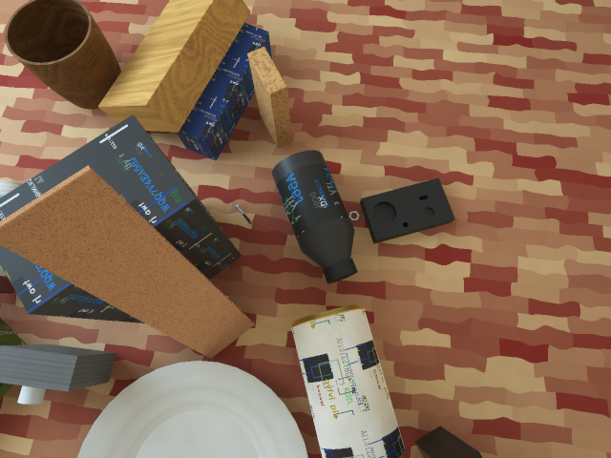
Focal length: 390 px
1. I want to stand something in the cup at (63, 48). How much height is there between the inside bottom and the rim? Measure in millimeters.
80
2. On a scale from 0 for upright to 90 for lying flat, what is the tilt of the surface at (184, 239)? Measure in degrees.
0
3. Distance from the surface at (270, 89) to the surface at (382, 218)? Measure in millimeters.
165
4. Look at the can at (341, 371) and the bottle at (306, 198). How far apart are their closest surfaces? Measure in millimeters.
25
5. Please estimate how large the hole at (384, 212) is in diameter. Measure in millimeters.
23
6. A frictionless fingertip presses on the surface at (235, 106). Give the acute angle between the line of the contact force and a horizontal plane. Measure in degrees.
0
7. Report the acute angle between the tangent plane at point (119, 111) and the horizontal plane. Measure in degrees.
89
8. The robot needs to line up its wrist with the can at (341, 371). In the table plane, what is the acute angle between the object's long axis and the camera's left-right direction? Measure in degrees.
76
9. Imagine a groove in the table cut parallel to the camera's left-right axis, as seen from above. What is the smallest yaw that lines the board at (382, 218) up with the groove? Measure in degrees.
16
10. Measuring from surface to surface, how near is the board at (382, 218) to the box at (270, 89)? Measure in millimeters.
99
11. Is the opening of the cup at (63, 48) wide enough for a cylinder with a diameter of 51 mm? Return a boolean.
true
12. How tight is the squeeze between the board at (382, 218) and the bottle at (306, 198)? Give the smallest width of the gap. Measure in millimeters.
22
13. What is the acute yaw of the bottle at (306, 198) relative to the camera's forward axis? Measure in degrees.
20
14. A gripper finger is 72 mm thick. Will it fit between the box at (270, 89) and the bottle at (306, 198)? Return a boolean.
false
